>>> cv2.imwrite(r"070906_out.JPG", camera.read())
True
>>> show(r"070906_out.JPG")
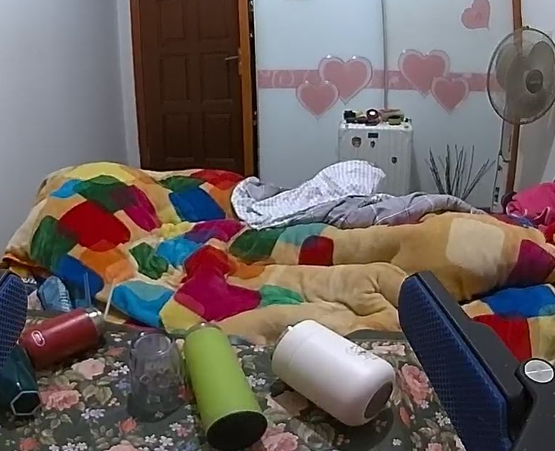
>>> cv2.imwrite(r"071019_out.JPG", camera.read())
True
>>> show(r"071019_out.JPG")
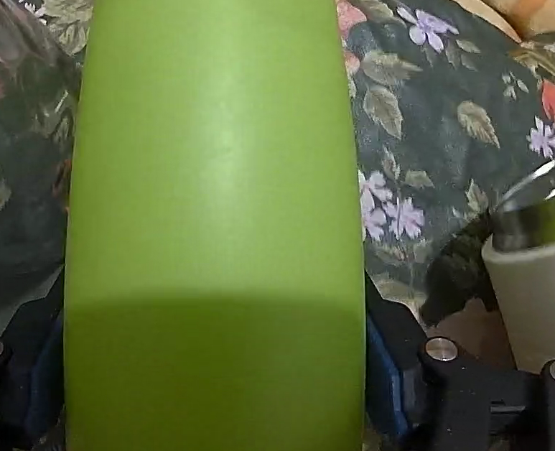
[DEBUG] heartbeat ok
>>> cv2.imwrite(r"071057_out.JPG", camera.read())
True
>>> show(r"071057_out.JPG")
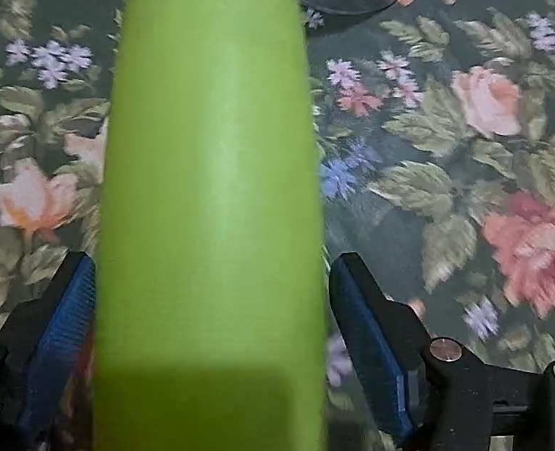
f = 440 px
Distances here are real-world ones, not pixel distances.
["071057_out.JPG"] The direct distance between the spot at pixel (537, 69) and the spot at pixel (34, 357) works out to 220 mm.
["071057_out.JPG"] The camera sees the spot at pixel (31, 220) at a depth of 151 mm.
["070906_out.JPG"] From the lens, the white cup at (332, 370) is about 460 mm away.
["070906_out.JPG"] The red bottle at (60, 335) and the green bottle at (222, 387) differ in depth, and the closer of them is the green bottle.
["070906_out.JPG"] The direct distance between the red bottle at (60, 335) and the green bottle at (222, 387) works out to 248 mm.
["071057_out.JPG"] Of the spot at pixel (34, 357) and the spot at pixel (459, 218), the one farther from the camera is the spot at pixel (459, 218).
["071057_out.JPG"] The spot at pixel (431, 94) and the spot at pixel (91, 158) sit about 138 mm from each other.
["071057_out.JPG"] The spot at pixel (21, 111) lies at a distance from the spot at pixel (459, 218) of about 181 mm.
